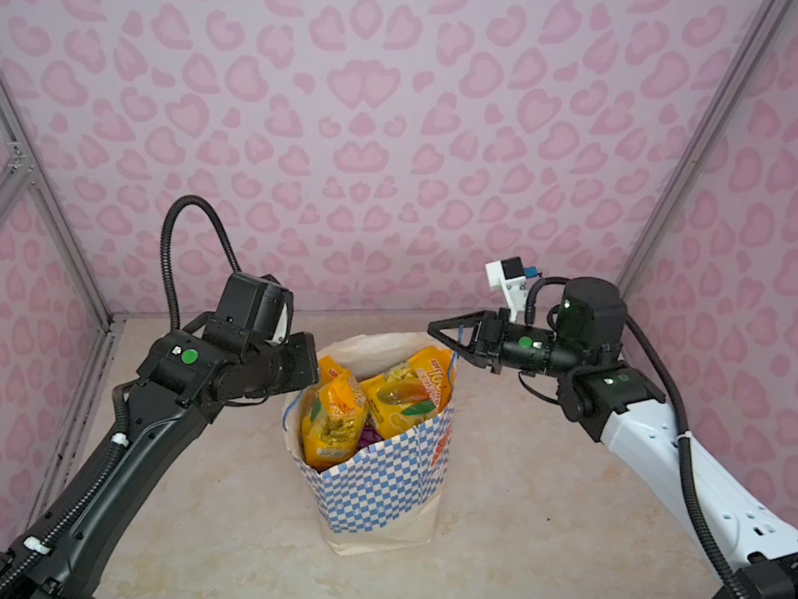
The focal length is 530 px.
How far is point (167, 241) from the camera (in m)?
0.53
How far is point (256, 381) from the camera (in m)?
0.57
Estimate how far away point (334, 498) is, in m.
0.73
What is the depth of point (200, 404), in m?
0.48
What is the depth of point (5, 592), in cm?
38.9
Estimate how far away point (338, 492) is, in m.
0.72
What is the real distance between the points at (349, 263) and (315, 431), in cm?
48.5
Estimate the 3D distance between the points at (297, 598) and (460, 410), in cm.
47.3
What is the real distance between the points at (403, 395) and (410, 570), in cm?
28.6
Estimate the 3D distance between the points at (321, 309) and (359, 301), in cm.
9.4
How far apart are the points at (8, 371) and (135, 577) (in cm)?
42.2
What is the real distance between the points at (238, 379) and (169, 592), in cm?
51.1
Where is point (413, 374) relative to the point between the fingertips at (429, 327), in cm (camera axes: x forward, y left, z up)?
14.1, -0.1, -6.7
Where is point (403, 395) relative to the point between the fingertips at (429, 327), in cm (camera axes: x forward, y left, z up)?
12.2, 1.8, -10.0
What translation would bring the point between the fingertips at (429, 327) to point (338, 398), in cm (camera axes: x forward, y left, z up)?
3.2, 12.3, -9.8
